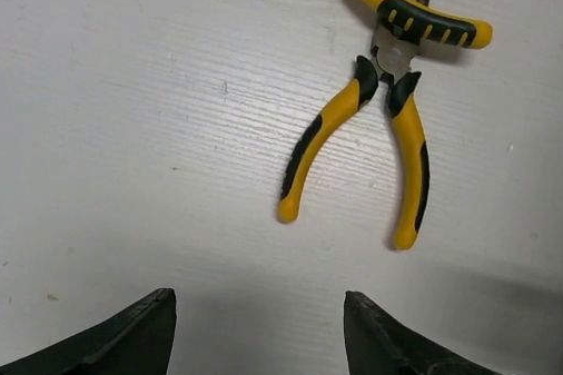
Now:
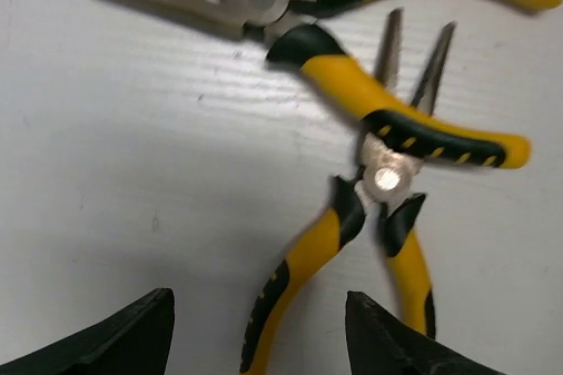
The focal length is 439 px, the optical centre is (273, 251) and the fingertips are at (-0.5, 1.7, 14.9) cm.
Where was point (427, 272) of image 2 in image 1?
[422, 127]
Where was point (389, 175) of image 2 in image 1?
[395, 53]
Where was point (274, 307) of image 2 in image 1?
[308, 148]
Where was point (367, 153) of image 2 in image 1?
[380, 38]
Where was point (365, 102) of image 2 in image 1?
out of view
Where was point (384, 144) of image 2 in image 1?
[392, 32]
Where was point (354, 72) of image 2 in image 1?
out of view
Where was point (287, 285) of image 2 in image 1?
[320, 129]
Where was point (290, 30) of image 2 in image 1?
out of view
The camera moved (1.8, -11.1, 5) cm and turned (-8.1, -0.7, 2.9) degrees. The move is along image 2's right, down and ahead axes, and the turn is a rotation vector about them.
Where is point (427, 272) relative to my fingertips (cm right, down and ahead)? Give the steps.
In image 1: (422, 127)
Lens distortion: small
Without the rotation = (422, 127) rotated by (8.1, 0.7, -2.9) degrees = (428, 48)
Disparity in y = 48 - 272 = -224 px
Pixels from centre = 48 - 251 = -203 px
Depth = (focal length * move down - pixels from centre * move ahead) / disparity = (439 * (-11.1) - (-203) * 5) / (-224) = (-4872.9 - (-1015)) / (-224) = -3857.9 / (-224) = 17.2 cm
Right of the camera = (x - centre x) * depth / focal length = (427 - 273) * 17.2 / 439 = 6.0 cm
Down from the camera = (y - centre y) * depth / focal length = (272 - 251) * 17.2 / 439 = 0.8 cm
From the fingertips = (right, down, depth) - fingertips = (6.0, 0.8, 17.2) - (-0.5, 1.7, 14.9) = (6.5, -0.9, 2.3) cm
Between the fingers? no
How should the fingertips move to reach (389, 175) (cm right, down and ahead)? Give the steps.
In image 1: (395, 53)
Lens distortion: small
Without the rotation = (395, 53) rotated by (8.1, 0.7, -2.9) degrees = (398, -35)
Disparity in y = -35 - 175 = -210 px
Pixels from centre = -35 - 251 = -286 px
Depth = (focal length * move down - pixels from centre * move ahead) / disparity = (439 * (-11.1) - (-286) * 5) / (-210) = (-4872.9 - (-1430)) / (-210) = -3442.9 / (-210) = 16.4 cm
Right of the camera = (x - centre x) * depth / focal length = (389 - 273) * 16.4 / 439 = 4.3 cm
Down from the camera = (y - centre y) * depth / focal length = (175 - 251) * 16.4 / 439 = -2.8 cm
From the fingertips = (right, down, depth) - fingertips = (4.3, -2.8, 16.4) - (-0.5, 1.7, 14.9) = (4.8, -4.5, 1.5) cm
Between the fingers? no
